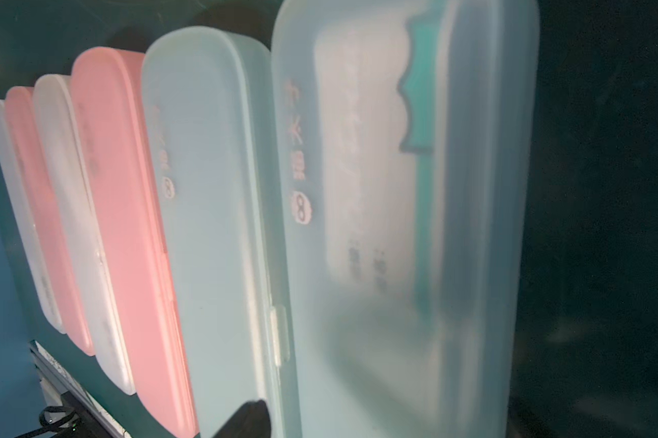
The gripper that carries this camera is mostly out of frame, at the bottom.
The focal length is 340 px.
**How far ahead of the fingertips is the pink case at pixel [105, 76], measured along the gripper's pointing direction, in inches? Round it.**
5

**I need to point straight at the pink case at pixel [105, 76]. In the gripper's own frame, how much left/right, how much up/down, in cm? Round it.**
left 13, up 8

